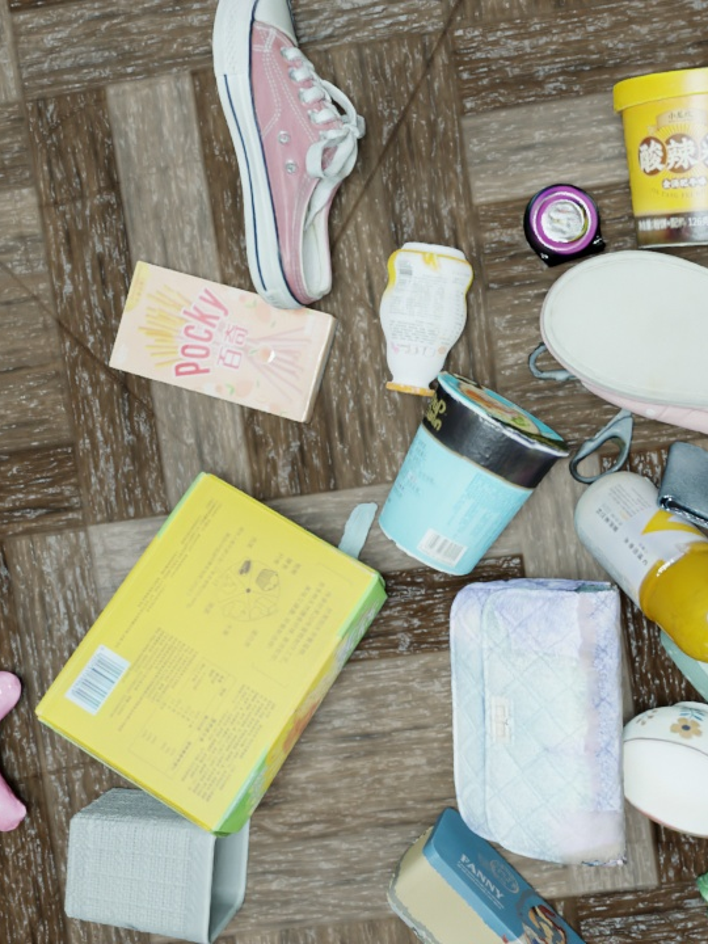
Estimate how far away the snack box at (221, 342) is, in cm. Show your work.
Edge pixels: (122, 310), (323, 368)
True span ~ 15.8 cm
Span in the image = sqrt((323 - 122)**2 + (368 - 310)**2) = 209 px
Focal length ~ 1200 px
Depth = focal length * true span / span in the image = 1200 * 15.8 / 209 = 90.7 cm
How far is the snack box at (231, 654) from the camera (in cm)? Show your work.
Edge pixels: (296, 523), (127, 781)
True span ~ 22.1 cm
Span in the image = sqrt((296 - 127)**2 + (781 - 523)**2) = 308 px
Depth = focal length * true span / span in the image = 1200 * 22.1 / 308 = 86.1 cm
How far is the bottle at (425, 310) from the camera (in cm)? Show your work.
Edge pixels: (432, 243), (407, 393)
True span ~ 11.2 cm
Span in the image = sqrt((432 - 407)**2 + (393 - 243)**2) = 152 px
Depth = focal length * true span / span in the image = 1200 * 11.2 / 152 = 88.4 cm
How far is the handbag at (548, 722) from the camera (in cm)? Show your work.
Edge pixels: (539, 579), (543, 861)
True span ~ 20.1 cm
Span in the image = sqrt((543 - 539)**2 + (861 - 579)**2) = 282 px
Depth = focal length * true span / span in the image = 1200 * 20.1 / 282 = 85.5 cm
